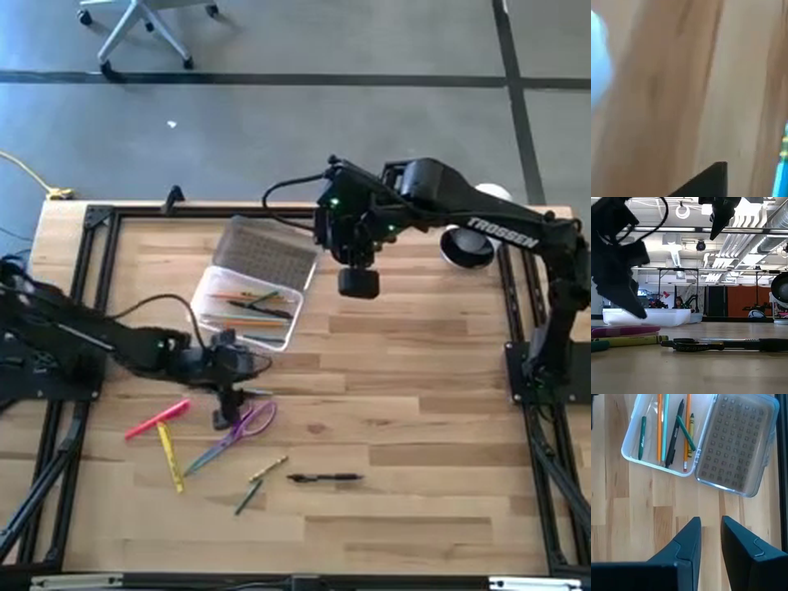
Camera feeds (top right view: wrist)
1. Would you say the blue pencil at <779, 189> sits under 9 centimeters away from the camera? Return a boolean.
False
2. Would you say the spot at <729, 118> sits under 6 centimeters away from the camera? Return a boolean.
False
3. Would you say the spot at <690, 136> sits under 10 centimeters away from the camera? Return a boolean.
False
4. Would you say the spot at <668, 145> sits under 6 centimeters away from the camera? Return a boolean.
False
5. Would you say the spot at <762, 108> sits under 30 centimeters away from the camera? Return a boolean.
True
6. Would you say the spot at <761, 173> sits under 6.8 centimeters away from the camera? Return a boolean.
False
